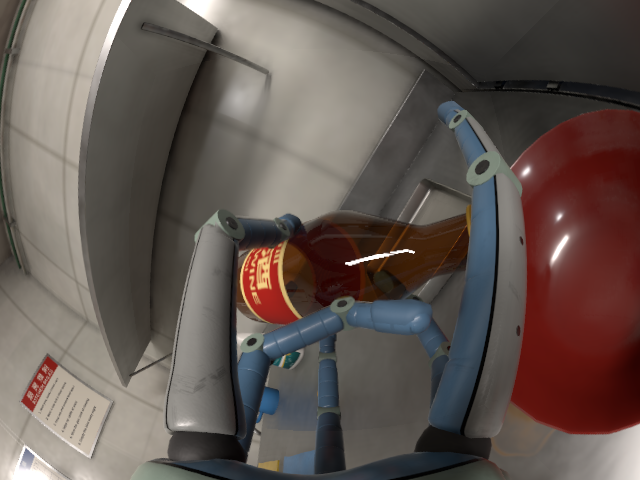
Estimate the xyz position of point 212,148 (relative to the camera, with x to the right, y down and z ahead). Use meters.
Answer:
(-0.248, -0.211, 0.497)

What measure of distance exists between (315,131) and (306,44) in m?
0.198

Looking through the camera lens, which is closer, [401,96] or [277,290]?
[277,290]

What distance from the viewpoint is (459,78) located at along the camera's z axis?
14.06 inches

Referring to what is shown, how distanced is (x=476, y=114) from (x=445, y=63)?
0.123 meters

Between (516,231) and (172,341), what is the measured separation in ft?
3.826

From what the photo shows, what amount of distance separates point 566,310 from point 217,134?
636 millimetres

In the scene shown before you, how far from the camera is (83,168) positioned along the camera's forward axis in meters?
0.232

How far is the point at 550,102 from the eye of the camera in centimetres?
17.3

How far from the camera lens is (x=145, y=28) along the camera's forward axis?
0.178 m

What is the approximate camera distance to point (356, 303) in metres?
0.112

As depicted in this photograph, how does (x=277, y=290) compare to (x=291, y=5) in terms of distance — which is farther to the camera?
(x=291, y=5)

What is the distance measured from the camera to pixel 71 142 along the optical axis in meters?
0.439

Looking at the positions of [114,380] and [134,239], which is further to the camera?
[114,380]

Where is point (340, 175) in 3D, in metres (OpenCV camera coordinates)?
(0.046, -0.146, 0.535)

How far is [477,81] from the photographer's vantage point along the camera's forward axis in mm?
332

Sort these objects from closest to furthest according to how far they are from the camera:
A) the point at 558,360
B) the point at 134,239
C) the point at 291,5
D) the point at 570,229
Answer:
the point at 558,360, the point at 570,229, the point at 291,5, the point at 134,239

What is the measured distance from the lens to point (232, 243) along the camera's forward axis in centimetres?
7.4

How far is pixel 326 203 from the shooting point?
0.569 metres

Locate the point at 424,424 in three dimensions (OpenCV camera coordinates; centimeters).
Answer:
(11.4, 20.2, 19.5)

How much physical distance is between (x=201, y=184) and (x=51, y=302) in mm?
1400

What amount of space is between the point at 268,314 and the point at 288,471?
0.476 m

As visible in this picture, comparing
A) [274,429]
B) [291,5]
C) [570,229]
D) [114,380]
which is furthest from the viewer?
[114,380]
